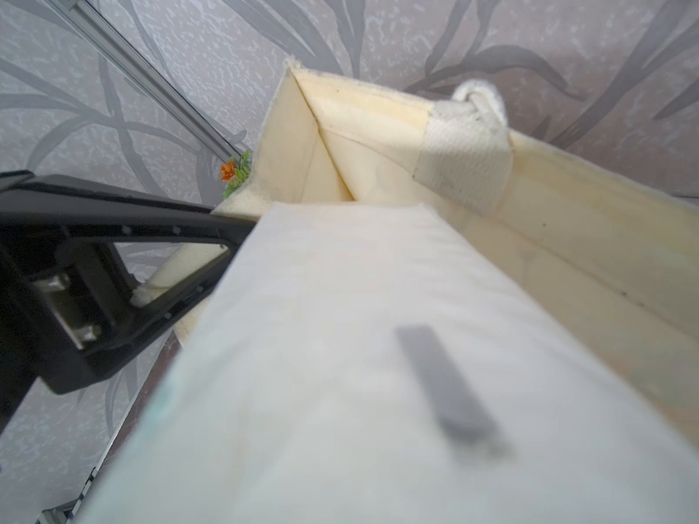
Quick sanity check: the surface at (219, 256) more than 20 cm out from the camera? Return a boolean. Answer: False
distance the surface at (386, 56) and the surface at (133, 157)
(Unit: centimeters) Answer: Roughly 50.4 cm.
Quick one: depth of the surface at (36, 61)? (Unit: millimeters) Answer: Estimated at 461 mm.
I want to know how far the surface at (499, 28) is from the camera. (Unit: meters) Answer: 0.270 m or so.
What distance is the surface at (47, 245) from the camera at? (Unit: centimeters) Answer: I'd say 9.9 cm.
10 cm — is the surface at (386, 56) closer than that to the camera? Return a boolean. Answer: False
